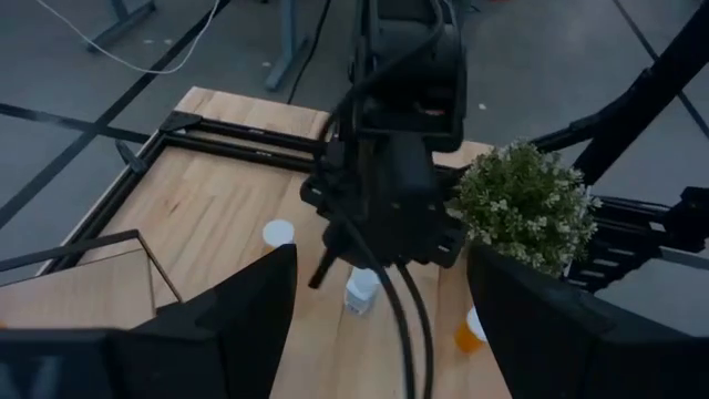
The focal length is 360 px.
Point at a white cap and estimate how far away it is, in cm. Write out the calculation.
Location: (279, 232)
Edges: (263, 233), (294, 233)
Size in the image = 294 - 263 = 31 px
True size ≈ 4.3 cm
Depth = focal length * true size / size in the image = 360 * 4.3 / 31 = 49.9 cm
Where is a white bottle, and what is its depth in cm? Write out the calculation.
Location: (362, 283)
Edges: (345, 286), (375, 296)
Size in the image = sqrt((375 - 345)^2 + (296 - 286)^2) = 32 px
True size ≈ 4.0 cm
Depth = focal length * true size / size in the image = 360 * 4.0 / 32 = 45.0 cm
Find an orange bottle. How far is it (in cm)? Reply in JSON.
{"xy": [471, 338], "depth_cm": 46.7}
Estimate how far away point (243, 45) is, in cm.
254.1
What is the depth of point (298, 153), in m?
0.699
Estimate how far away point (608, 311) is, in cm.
6.7
